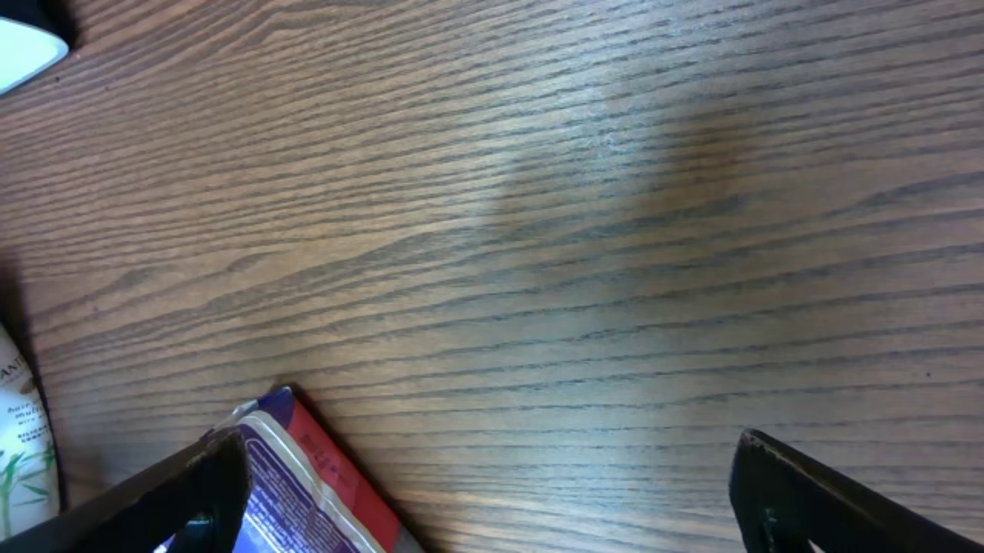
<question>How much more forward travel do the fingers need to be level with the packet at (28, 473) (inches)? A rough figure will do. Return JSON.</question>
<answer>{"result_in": 6}</answer>
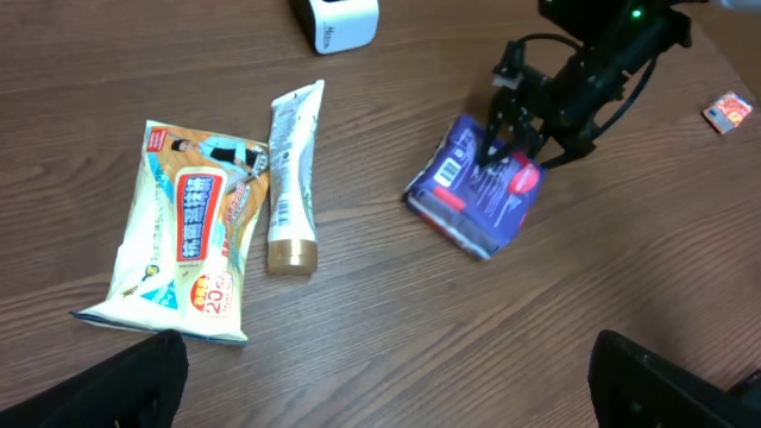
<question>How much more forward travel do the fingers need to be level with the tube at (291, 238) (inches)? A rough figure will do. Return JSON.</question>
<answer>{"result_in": 10}</answer>
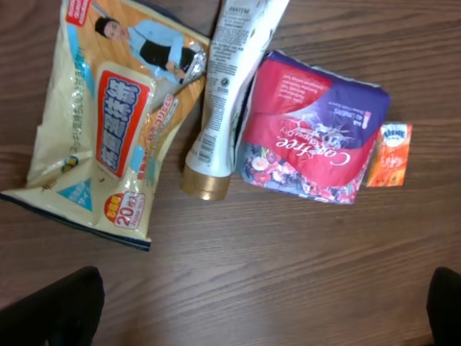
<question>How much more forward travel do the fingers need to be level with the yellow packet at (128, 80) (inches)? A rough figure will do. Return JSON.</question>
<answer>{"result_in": 8}</answer>
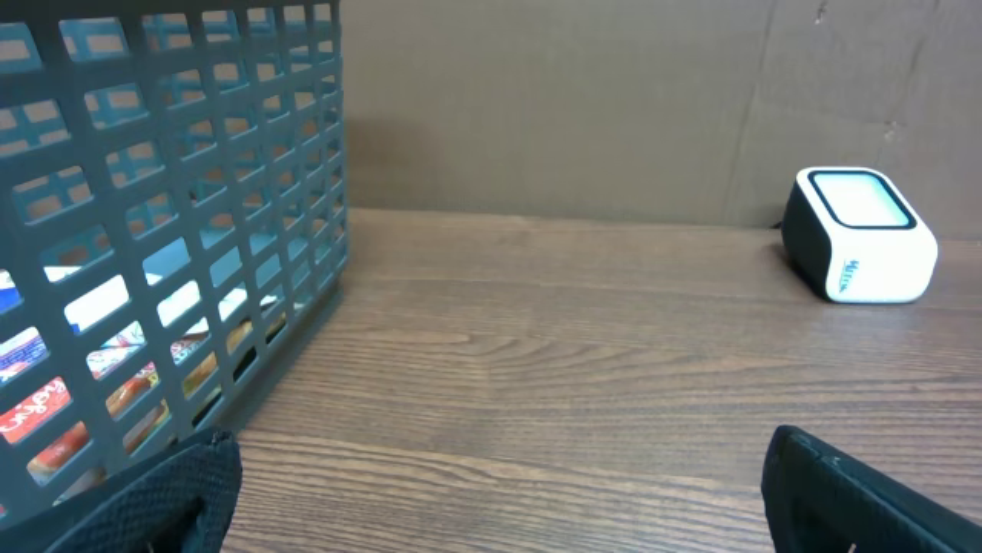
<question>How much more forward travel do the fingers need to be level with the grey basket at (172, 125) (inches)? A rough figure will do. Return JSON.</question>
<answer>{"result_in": 5}</answer>
